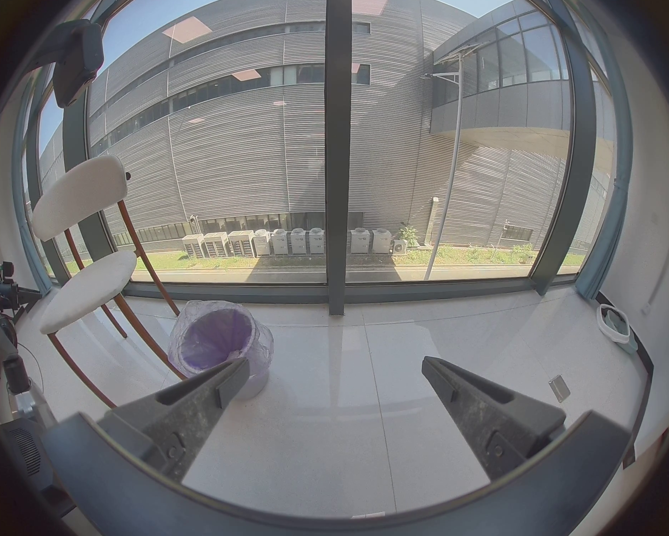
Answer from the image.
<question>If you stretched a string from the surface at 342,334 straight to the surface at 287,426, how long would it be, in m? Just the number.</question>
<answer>0.382</answer>
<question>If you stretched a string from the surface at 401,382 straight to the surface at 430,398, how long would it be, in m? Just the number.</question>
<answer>0.107</answer>
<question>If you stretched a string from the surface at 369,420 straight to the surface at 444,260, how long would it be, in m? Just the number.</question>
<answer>0.759</answer>
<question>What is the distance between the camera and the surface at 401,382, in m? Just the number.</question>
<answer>0.525</answer>
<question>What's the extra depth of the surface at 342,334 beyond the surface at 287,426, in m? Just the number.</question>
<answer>0.288</answer>
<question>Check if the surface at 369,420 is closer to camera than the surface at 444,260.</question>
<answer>yes</answer>
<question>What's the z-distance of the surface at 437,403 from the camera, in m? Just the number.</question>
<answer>0.448</answer>
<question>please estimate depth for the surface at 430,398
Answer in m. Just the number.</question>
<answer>0.463</answer>
